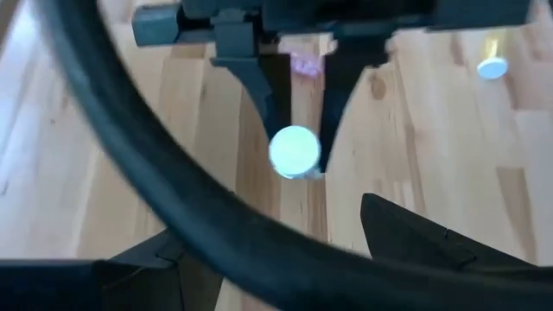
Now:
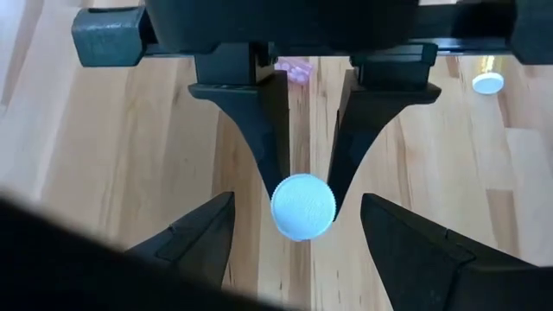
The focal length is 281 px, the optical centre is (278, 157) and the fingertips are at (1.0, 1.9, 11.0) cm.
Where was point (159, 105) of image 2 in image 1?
[189, 101]
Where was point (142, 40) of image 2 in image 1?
[178, 24]
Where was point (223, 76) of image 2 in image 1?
[235, 49]
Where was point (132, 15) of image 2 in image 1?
[172, 9]
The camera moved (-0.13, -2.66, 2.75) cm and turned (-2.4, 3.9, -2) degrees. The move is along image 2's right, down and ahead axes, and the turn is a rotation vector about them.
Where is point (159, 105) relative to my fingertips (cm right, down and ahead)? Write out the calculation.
In image 1: (189, 101)
Lens distortion: small
Corrected for the turn = (189, 101) rotated by (2.4, -3.9, 2) degrees = (169, 84)
Parallax in y = 84 − 105 = -21 px
Pixels from centre = 84 − 157 = -73 px
Depth = (focal length × move down − pixels from centre × move ahead) / parallax = (281 × (-2.66) − (-73) × 2.75) / (-21) = (-747.46 − (-200.75)) / (-21) = -546.71 / (-21) = 26.0 cm
Right of the camera = (x − centre x) × depth / focal length = (159 − 278) × 26.0 / 281 = -11.0 cm
Down from the camera = (y − centre y) × depth / focal length = (105 − 157) × 26.0 / 281 = -4.8 cm
From the fingertips = (right, down, depth) − fingertips = (-11.0, -4.8, 26.0) − (1.0, 1.9, 11.0) = (-12.0, -6.7, 15.0) cm
Between the fingers? no
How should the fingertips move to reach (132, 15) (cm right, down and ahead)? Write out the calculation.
In image 1: (172, 9)
Lens distortion: small
Corrected for the turn = (172, 9) rotated by (2.4, -3.9, 2) degrees = (152, -15)
Parallax in y = -15 − 15 = -30 px
Pixels from centre = -15 − 157 = -172 px
Depth = (focal length × move down − pixels from centre × move ahead) / parallax = (281 × (-2.66) − (-172) × 2.75) / (-30) = (-747.46 − (-473)) / (-30) = -274.46 / (-30) = 9.1 cm
Right of the camera = (x − centre x) × depth / focal length = (132 − 278) × 9.1 / 281 = -4.7 cm
Down from the camera = (y − centre y) × depth / focal length = (15 − 157) × 9.1 / 281 = -4.6 cm
From the fingertips = (right, down, depth) − fingertips = (-4.7, -4.6, 9.1) − (1.0, 1.9, 11.0) = (-5.7, -6.5, -1.9) cm
Between the fingers? no
